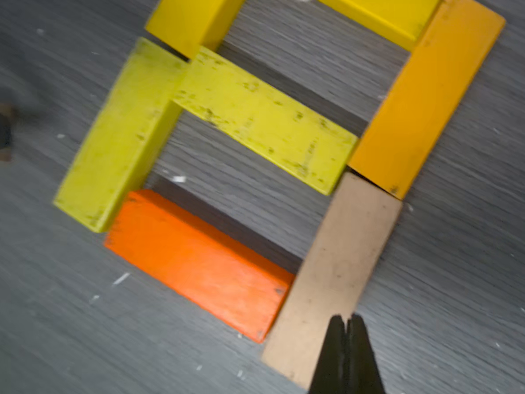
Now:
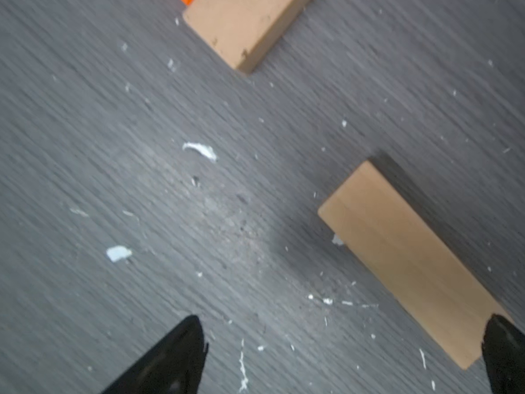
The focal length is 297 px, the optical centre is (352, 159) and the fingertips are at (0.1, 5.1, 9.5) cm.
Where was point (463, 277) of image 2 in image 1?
out of view
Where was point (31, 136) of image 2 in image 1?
out of view
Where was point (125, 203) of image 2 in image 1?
out of view
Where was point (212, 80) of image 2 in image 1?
[280, 386]
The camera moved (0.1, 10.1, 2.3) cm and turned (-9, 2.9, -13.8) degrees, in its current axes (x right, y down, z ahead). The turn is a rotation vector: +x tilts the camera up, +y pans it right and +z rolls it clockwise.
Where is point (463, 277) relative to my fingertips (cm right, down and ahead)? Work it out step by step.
Same point in image 1: out of view, so can't triangulate
Depth by eye ≈ 12.1 cm
Right of the camera ≈ 4.5 cm
Down from the camera ≈ 4.5 cm
Offset = (right, down, depth) - fingertips = (4.5, 4.5, 12.1) - (0.1, 5.1, 9.5) = (4.4, -0.6, 2.6) cm
Between the fingers? no
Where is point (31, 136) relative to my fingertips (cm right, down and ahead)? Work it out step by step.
Same point in image 1: out of view, so can't triangulate
Depth by eye ≈ 13.9 cm
Right of the camera = (x - centre x) * depth / focal length = (31 - 352) * 13.9 / 297 = -15.0 cm
Down from the camera = (y - centre y) * depth / focal length = (136 - 159) * 13.9 / 297 = -1.1 cm
Offset = (right, down, depth) - fingertips = (-15.0, -1.1, 13.9) - (0.1, 5.1, 9.5) = (-15.1, -6.2, 4.4) cm
Between the fingers? no
